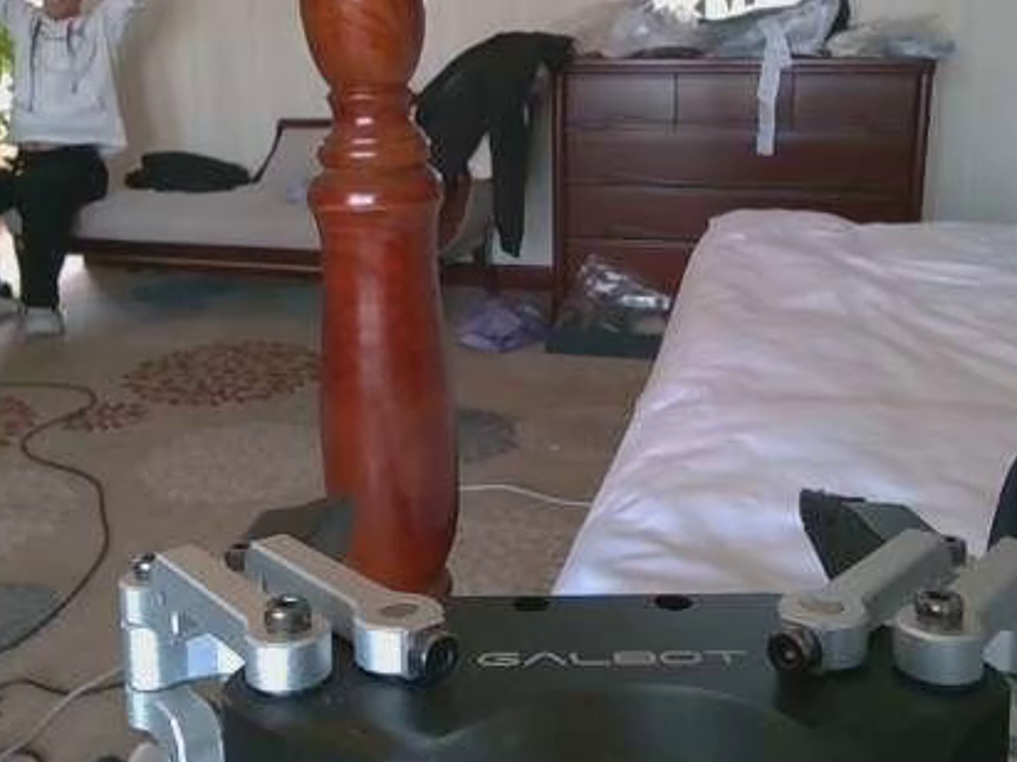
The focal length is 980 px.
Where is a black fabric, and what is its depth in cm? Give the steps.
Location: (164, 169)
Edge pixels: (132, 171), (246, 171)
Size in pixels = 246 - 132 = 114 px
Physical size ≈ 44.0 cm
Distance = focal length · physical size / size in pixels = 980 · 44.0 / 114 = 378.2 cm
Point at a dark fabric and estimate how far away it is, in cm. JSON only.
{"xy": [478, 100], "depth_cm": 288.3}
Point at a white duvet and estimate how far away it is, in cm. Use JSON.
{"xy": [884, 362], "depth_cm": 91.8}
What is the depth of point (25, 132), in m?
3.365
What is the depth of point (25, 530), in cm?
191.4
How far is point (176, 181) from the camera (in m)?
3.760
